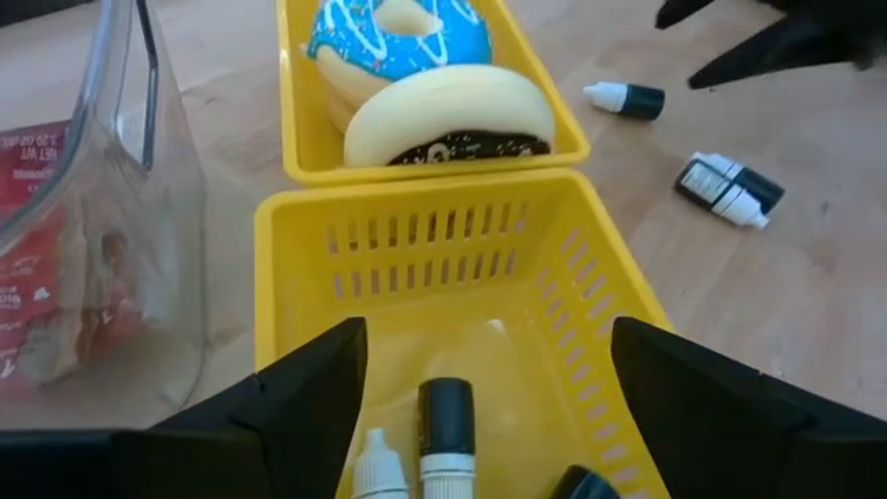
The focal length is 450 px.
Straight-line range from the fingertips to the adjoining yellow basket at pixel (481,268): 0.08 meters.
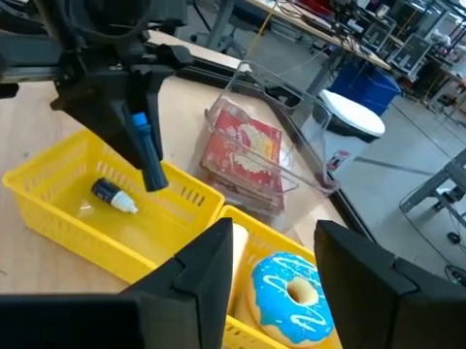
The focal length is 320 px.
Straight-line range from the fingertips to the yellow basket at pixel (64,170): 0.25 meters.
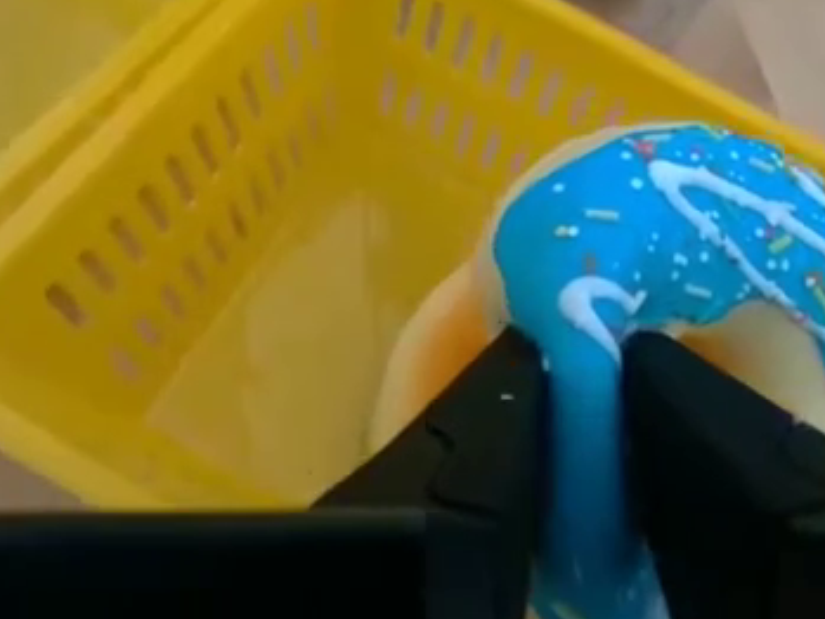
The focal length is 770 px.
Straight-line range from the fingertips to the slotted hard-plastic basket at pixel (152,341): 0.09 meters.
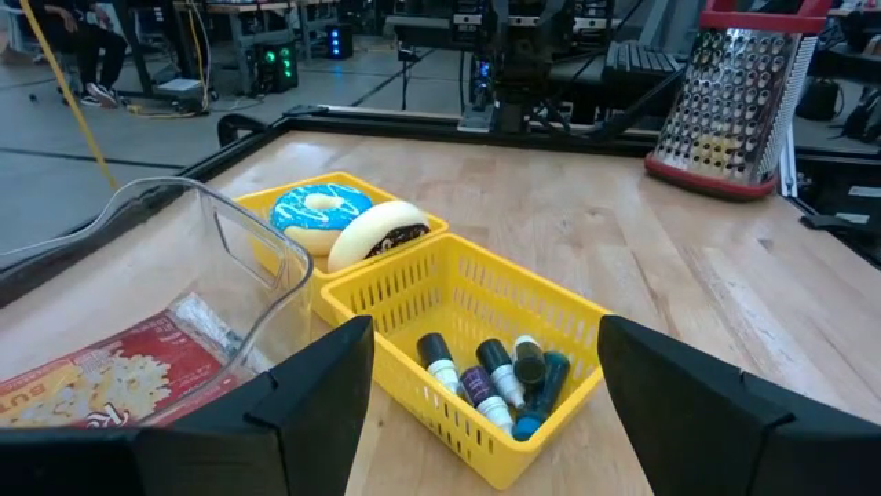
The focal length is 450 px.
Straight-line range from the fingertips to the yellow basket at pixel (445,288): 0.23 meters.
